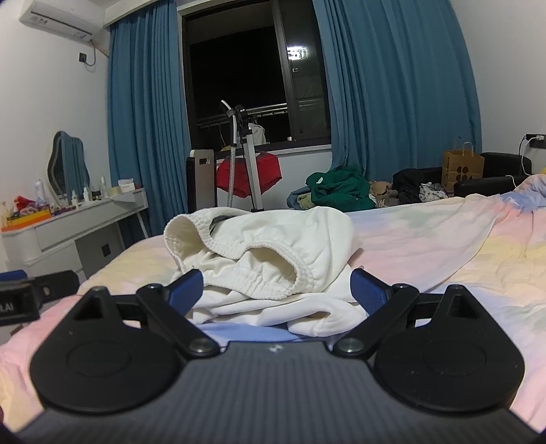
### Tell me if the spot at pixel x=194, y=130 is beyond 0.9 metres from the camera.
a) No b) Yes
b) Yes

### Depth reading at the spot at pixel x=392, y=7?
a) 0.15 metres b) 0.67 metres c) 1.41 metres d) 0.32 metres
c) 1.41 metres

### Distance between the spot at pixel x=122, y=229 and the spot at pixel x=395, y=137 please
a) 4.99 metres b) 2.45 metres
b) 2.45 metres

